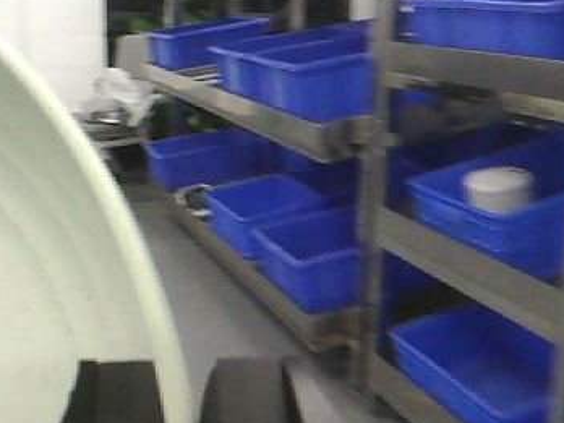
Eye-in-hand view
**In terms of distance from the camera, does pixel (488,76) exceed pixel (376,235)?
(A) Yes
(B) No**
B

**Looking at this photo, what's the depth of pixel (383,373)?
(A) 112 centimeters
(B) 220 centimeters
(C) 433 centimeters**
B

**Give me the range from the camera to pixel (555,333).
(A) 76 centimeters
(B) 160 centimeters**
B

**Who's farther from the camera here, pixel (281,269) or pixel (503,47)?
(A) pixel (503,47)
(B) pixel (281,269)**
B

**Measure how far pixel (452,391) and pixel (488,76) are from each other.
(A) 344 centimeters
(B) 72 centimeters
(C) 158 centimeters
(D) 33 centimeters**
B

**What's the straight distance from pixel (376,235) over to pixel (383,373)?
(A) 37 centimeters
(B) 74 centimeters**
A

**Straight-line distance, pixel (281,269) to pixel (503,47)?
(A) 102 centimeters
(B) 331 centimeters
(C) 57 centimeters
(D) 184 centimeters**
A

